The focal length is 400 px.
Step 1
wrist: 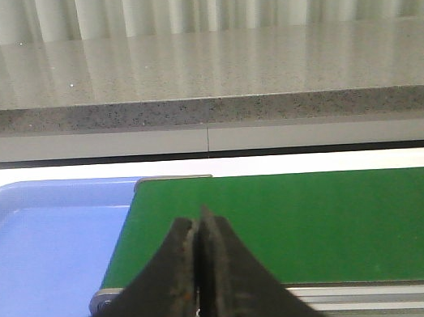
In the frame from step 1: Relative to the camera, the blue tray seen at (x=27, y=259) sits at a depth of 408 millimeters.
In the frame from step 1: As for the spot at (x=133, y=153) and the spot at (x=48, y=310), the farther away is the spot at (x=133, y=153).
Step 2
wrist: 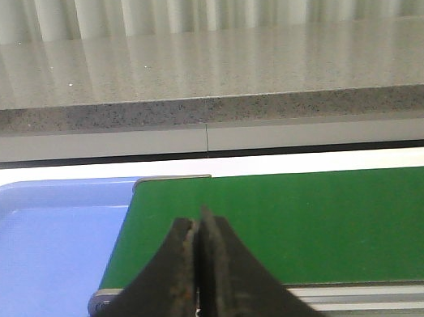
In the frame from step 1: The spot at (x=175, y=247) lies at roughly 93 millimeters from the camera.
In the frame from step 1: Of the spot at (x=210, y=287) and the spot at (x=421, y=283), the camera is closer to the spot at (x=210, y=287).
